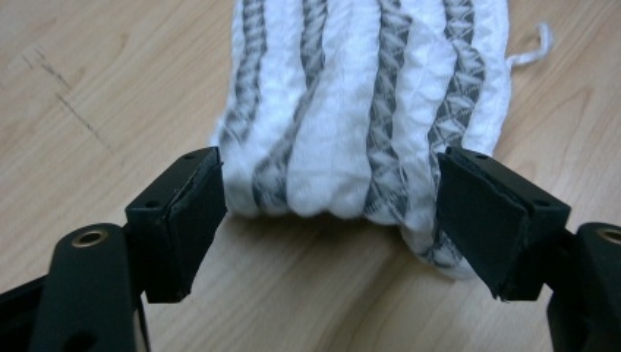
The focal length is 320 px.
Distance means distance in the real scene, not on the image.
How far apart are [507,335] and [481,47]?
0.117 m

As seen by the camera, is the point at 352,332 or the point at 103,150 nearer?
the point at 352,332

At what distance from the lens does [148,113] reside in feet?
0.567

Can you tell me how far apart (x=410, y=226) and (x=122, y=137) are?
0.501 ft

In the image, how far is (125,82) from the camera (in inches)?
7.21

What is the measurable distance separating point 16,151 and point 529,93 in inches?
10.51

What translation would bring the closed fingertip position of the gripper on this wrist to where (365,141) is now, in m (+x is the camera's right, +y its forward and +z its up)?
(0.009, 0.000, 0.014)

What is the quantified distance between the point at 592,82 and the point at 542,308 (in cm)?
10.9

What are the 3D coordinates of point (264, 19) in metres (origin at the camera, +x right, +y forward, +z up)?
(-0.025, 0.169, 0.084)

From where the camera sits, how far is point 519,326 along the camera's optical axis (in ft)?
0.375

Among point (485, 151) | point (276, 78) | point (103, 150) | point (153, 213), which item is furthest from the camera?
point (103, 150)

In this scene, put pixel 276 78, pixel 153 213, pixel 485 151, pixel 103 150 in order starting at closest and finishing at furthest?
pixel 153 213
pixel 485 151
pixel 276 78
pixel 103 150

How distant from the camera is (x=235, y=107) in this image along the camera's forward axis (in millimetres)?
140

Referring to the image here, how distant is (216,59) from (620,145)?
0.201m

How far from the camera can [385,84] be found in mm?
123

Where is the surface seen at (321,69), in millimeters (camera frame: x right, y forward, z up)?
(4, 129, 43)

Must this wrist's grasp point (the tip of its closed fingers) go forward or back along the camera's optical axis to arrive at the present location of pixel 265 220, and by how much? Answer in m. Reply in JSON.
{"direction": "forward", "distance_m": 0.030}

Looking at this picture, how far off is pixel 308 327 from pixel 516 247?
0.271ft

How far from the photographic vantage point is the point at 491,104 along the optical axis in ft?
0.406

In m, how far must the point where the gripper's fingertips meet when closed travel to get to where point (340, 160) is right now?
0.010

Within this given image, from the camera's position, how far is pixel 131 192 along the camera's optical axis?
0.155m

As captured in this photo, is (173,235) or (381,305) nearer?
(173,235)

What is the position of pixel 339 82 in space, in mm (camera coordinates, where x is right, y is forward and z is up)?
(11, 119, 35)

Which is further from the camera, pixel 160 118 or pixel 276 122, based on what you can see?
pixel 160 118

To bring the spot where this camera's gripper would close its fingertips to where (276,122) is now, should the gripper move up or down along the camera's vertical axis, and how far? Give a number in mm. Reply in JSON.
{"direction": "up", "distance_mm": 23}

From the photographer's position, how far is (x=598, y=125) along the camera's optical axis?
0.140 metres

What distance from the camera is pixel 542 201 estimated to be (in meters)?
0.069
